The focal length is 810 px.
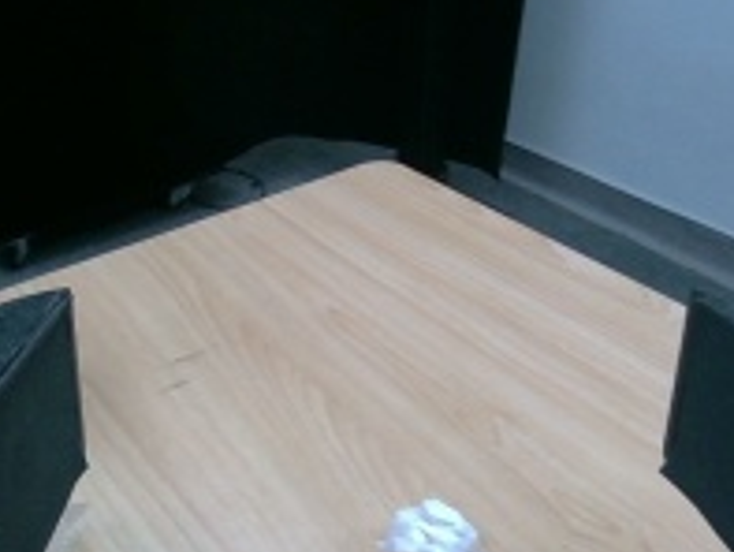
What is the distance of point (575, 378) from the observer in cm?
47.9

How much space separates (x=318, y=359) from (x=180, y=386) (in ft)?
0.274

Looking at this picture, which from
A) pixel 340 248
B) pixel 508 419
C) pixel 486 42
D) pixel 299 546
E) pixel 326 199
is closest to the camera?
pixel 299 546

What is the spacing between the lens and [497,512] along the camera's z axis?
39.4cm

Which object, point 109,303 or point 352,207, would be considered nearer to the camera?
point 109,303

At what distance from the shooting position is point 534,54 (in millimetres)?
1810

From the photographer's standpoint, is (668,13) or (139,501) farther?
(668,13)

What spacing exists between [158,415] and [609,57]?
146.3 cm

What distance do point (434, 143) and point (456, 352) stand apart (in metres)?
1.216

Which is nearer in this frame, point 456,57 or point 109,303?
point 109,303

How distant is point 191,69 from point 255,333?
112.3 cm

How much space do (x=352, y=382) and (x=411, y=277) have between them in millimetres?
118

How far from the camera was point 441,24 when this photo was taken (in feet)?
5.012

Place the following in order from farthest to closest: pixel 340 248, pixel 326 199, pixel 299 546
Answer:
pixel 326 199, pixel 340 248, pixel 299 546

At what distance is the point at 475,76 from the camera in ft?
5.169

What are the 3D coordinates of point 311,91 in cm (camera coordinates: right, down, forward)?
(-11.9, -38.7, 169.8)

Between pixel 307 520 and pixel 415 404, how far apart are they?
100 millimetres

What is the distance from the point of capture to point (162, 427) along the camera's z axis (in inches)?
17.41

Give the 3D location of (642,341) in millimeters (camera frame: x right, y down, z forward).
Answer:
(167, 40, 508)

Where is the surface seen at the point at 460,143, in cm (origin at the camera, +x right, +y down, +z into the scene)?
(18.5, -26.8, 166.1)

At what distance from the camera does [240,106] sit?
161.9 cm

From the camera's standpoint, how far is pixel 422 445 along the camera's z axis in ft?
1.416

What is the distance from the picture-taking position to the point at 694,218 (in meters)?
1.674
